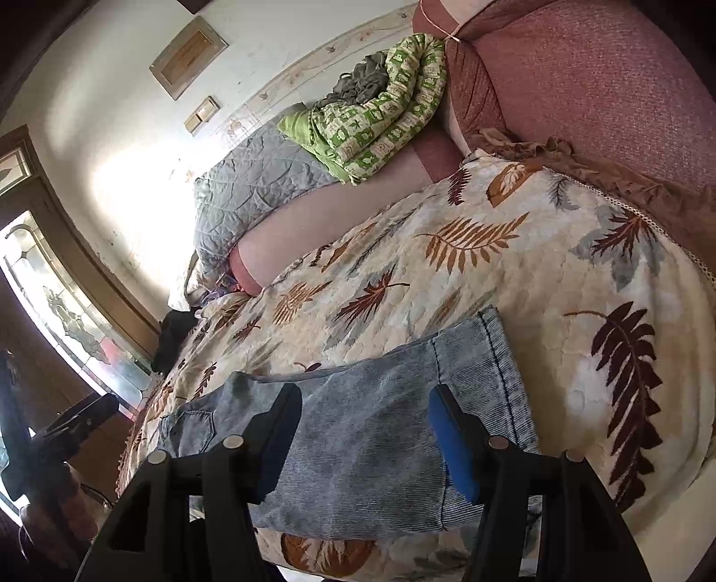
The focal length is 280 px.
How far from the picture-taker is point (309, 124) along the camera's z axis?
57.2 centimetres

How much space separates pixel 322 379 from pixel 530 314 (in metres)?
0.24

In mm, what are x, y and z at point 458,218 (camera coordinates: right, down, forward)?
(160, -163, 420)

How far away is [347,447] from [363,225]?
1.892 ft

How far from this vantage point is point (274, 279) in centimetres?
84.2

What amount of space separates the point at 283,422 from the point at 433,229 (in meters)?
0.40

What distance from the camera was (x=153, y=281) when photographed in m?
1.23

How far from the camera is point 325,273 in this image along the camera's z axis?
0.57m

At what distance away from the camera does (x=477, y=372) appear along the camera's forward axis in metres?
0.19

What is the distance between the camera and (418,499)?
146 millimetres

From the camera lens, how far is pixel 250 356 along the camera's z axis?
0.52 meters

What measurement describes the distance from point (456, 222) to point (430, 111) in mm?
357

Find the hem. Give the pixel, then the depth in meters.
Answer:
(488, 358), 0.187 meters

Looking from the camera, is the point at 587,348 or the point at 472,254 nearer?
the point at 587,348

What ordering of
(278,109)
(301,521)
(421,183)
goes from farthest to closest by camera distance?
(278,109) → (421,183) → (301,521)

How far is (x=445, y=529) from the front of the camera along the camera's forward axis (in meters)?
0.12

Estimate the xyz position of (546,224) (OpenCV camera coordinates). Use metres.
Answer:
(0.233, -0.116, 0.279)

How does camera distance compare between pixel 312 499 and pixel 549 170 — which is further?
pixel 549 170
